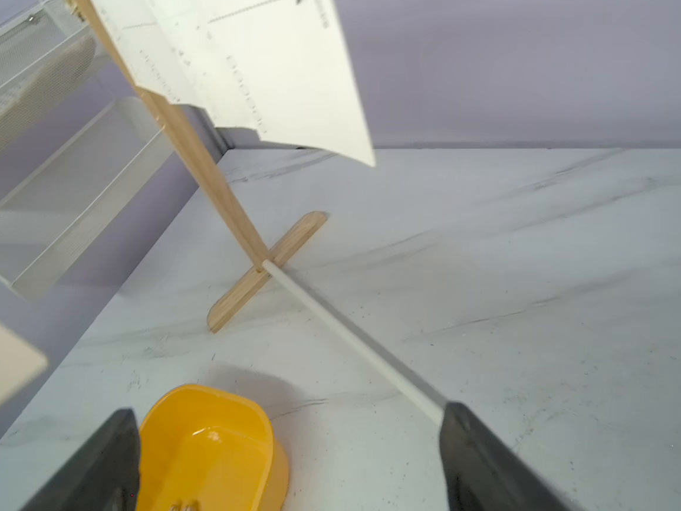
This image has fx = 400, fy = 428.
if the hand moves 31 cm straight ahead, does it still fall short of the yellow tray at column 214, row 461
Nope
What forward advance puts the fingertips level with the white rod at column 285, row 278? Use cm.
37.3
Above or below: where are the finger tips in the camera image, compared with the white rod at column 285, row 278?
Below
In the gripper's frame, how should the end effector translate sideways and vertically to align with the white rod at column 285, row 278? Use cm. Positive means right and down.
-0.2, 23.9
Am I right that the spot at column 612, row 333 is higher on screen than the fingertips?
Yep
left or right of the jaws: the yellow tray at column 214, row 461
left
